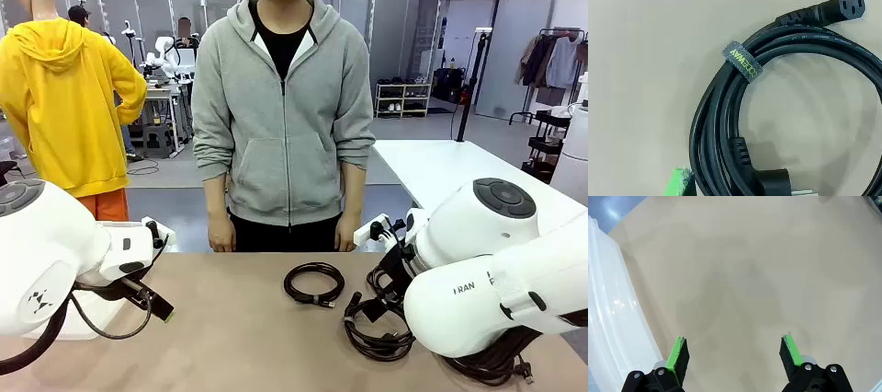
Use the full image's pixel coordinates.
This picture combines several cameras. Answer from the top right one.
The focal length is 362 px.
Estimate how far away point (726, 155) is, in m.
0.219
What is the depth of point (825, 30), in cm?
24.2
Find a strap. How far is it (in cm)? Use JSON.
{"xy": [739, 62], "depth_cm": 22.5}
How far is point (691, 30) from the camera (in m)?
0.253
